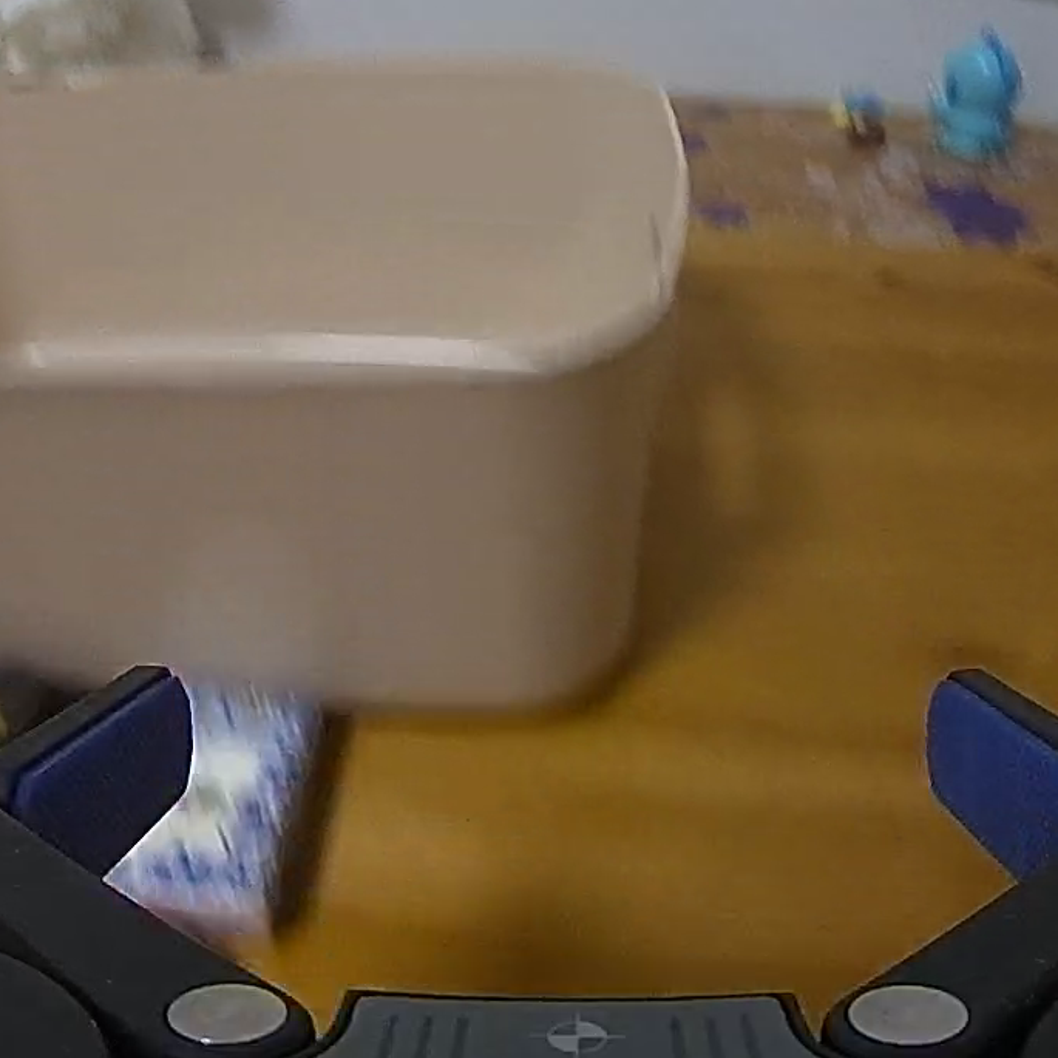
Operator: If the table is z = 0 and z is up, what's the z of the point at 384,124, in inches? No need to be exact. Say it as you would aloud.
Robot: four inches
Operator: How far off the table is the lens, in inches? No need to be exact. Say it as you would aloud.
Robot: nine inches
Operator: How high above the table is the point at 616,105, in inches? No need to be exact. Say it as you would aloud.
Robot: four inches
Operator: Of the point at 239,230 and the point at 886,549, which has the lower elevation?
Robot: the point at 886,549
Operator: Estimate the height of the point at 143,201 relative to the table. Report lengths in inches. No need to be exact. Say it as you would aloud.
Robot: three inches
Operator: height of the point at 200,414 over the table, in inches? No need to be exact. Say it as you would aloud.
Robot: four inches
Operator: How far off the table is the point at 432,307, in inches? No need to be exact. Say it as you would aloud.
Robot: one inch
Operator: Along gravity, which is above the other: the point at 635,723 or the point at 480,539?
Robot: the point at 480,539
